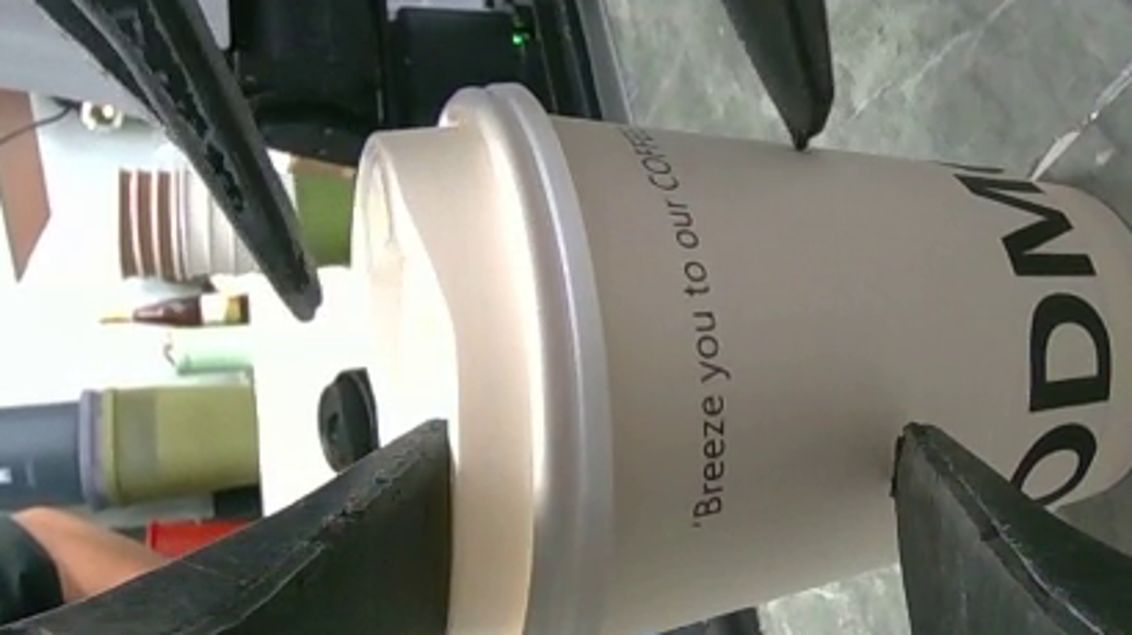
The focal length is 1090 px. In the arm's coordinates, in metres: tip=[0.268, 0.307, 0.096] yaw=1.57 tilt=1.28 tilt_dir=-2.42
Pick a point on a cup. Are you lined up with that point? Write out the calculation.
Cup: pixel (680, 338)
Where the gripper would land if lowered straight down: (1065, 412)
Error right in the picture ≈ 0.011 m, after correcting for the viewing angle (in raw pixels, the point is left of the landing spot)
Error up in the picture ≈ 0.016 m
Picture right, in the arm's axes = (cos(yaw), sin(yaw)) = (cos(1.57), sin(1.57)) = (0.001, 1.000)
Picture up, in the arm's axes = (-sin(yaw), cos(yaw)) = (-1.000, 0.001)
Move = error right × picture right + error up × picture up = 0.011 × (0.001, 1.000) + 0.016 × (-1.000, 0.001) = (-0.016, 0.011) m
New position = tip + move = (0.268, 0.307) + (-0.016, 0.011) = (0.252, 0.318) m
Length of the move = √((-0.016)² + 0.011²) = 0.019 m
Lined up (within 0.02 m)? 0.019 < 0.02, so yes
